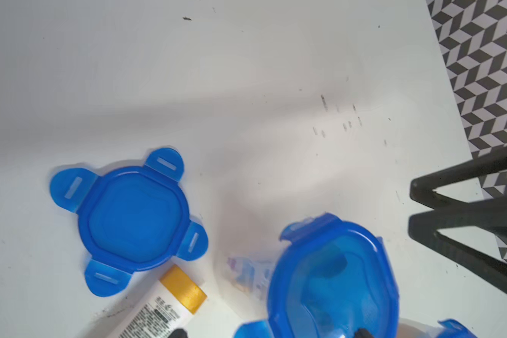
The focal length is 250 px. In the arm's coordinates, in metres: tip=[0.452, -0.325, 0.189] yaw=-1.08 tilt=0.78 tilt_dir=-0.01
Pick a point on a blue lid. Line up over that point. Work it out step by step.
Blue lid: pixel (138, 227)
Going straight down, the gripper lands at: (186, 283)
Error right in the picture ≈ -0.041 m
Error up in the picture ≈ 0.046 m
Picture right, in the arm's axes = (cos(yaw), sin(yaw)) = (cos(-1.08), sin(-1.08)) = (0.471, -0.882)
Picture up, in the arm's axes = (-sin(yaw), cos(yaw)) = (0.882, 0.471)
Move = error right × picture right + error up × picture up = -0.041 × (0.471, -0.882) + 0.046 × (0.882, 0.471) = (0.021, 0.058) m
New position = tip + move = (0.452, -0.325) + (0.021, 0.058) = (0.473, -0.267) m
Distance to move = √(0.021² + 0.058²) = 0.062 m
Lined up already (within 0.02 m)? 0.062 ≥ 0.02, so no
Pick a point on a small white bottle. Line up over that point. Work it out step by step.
Small white bottle: pixel (166, 308)
Going straight down, the gripper lands at: (186, 283)
Error right in the picture ≈ -0.015 m
Error up in the picture ≈ -0.018 m
Picture right, in the arm's axes = (cos(yaw), sin(yaw)) = (cos(-1.08), sin(-1.08)) = (0.471, -0.882)
Picture up, in the arm's axes = (-sin(yaw), cos(yaw)) = (0.882, 0.471)
Move = error right × picture right + error up × picture up = -0.015 × (0.471, -0.882) + (-0.018) × (0.882, 0.471) = (-0.023, 0.005) m
New position = tip + move = (0.452, -0.325) + (-0.023, 0.005) = (0.429, -0.320) m
Distance to move = √((-0.023)² + 0.005²) = 0.024 m
Lined up already (within 0.02 m)? 0.024 ≥ 0.02, so no
